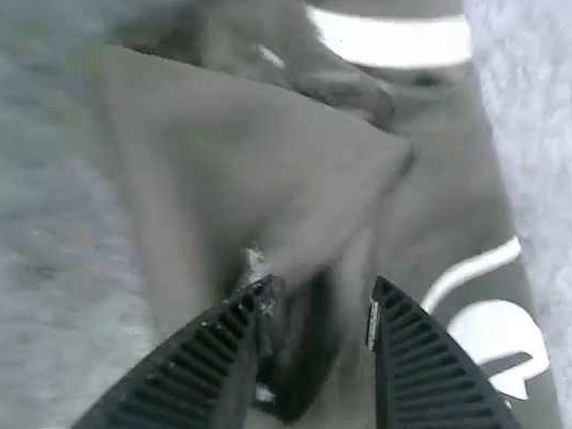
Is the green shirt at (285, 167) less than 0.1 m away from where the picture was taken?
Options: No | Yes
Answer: No
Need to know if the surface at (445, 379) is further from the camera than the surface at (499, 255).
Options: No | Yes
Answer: No
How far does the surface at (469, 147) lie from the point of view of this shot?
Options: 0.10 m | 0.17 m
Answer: 0.17 m
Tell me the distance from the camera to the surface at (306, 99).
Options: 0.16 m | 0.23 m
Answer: 0.16 m
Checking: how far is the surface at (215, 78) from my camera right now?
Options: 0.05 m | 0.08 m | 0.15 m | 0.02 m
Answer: 0.15 m
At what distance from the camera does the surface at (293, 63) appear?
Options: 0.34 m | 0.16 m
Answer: 0.16 m
